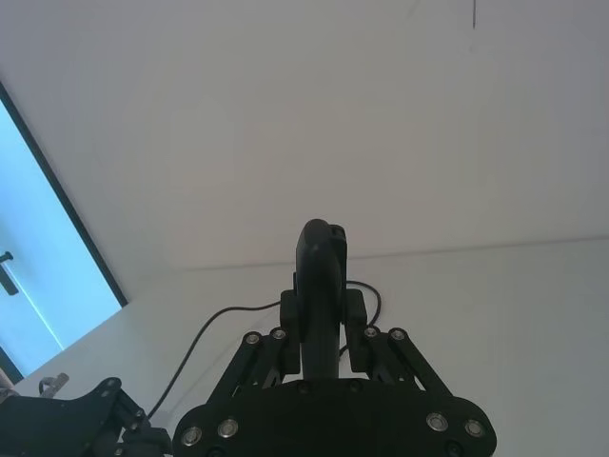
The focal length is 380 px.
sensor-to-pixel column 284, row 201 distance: 77.8cm
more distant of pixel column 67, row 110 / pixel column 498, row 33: Pixel column 67, row 110
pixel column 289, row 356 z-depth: 14.9cm
